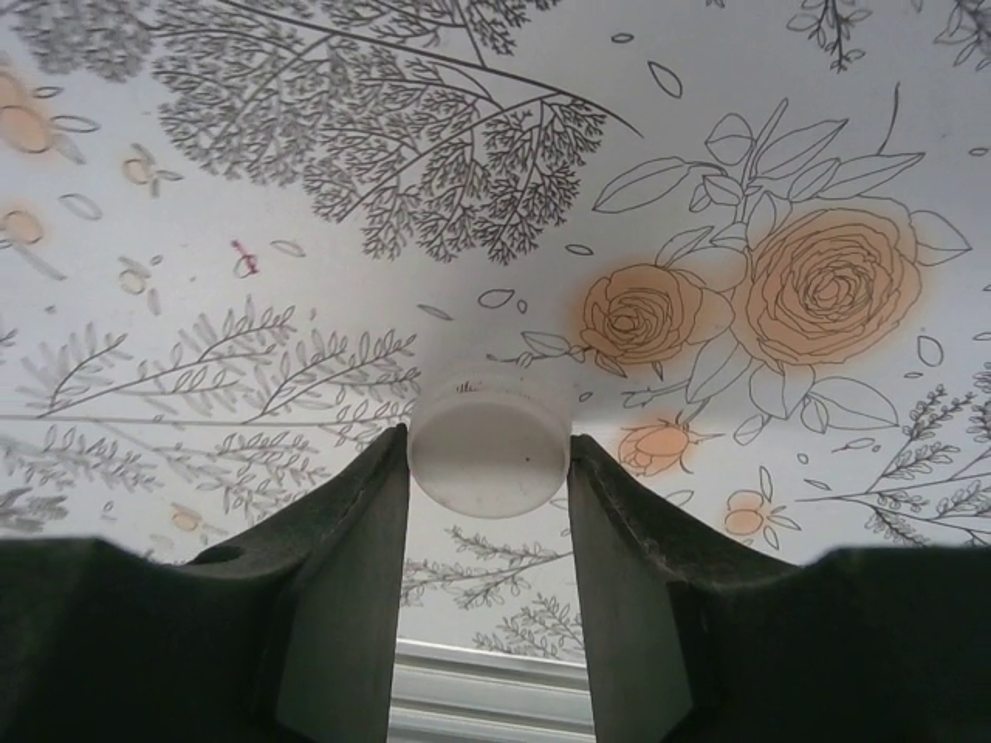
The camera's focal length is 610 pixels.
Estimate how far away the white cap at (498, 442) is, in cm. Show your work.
Real span ≈ 3.7 cm
Edges: (409, 430), (568, 453)
Span in pixels = √((568 - 409)² + (453 - 430)²) = 161 px
Distance from the camera = focal length · real span / span in pixels = 610 · 3.7 / 161 = 14.0 cm
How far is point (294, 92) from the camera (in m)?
0.12
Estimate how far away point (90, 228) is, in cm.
14.1
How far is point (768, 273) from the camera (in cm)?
13.4
